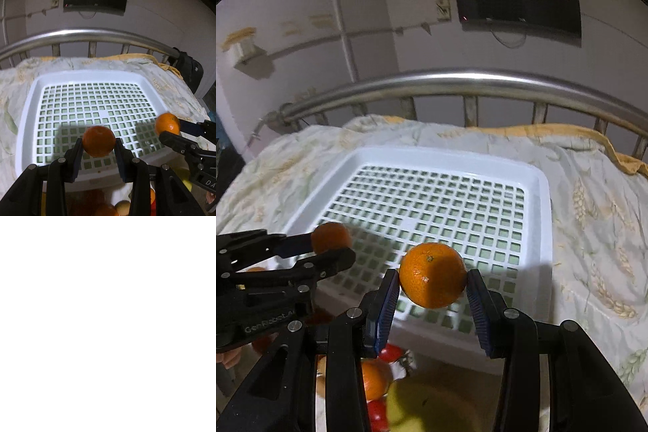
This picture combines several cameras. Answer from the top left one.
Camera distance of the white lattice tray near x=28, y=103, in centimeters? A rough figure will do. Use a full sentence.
From the lens, the white lattice tray near x=28, y=103 is about 16 cm away.
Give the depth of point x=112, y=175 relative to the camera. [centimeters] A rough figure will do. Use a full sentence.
Point x=112, y=175 appears at a camera distance of 11 cm.
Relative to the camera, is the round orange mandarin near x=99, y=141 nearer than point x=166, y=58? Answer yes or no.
yes
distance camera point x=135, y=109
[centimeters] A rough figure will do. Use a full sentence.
The distance between the lens and point x=135, y=109 is 23 cm.
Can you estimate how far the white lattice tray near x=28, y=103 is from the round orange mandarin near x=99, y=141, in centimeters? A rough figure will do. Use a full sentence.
The direct distance between the round orange mandarin near x=99, y=141 and the white lattice tray near x=28, y=103 works out to 16 cm.
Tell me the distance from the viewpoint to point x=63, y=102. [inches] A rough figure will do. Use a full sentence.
Point x=63, y=102 lies at roughly 8 in from the camera.
